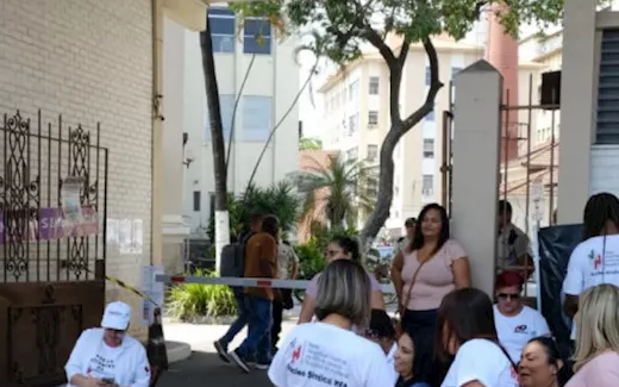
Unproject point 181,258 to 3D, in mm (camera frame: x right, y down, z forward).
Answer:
(-2103, 1078, 15913)

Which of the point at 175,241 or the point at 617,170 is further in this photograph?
the point at 175,241

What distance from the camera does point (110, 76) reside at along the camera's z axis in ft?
38.6

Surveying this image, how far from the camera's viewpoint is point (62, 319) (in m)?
9.75

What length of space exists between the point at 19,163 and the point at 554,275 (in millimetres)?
5157

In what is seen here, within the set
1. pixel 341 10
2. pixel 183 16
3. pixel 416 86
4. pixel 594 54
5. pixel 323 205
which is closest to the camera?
pixel 594 54

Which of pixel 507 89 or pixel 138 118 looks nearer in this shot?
pixel 507 89

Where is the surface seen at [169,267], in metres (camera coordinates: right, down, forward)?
(-2.14, 1.13, 14.78)

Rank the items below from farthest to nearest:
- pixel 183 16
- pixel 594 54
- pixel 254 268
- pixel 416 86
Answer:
pixel 416 86, pixel 183 16, pixel 254 268, pixel 594 54

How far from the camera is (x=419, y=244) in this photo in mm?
7615

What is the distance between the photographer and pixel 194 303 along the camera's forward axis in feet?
60.0

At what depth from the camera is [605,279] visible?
21.0 ft

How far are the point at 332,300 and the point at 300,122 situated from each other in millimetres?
32860

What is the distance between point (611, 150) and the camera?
7435mm

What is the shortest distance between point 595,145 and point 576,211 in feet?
1.72

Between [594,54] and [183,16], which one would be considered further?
[183,16]

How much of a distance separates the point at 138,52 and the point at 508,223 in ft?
17.7

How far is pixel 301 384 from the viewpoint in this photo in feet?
13.6

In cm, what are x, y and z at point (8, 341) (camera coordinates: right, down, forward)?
(-283, 138, 898)

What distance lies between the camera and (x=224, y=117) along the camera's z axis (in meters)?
34.5

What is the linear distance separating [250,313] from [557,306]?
210 inches

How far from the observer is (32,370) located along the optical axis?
30.5 ft

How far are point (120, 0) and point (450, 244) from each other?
6.38 meters
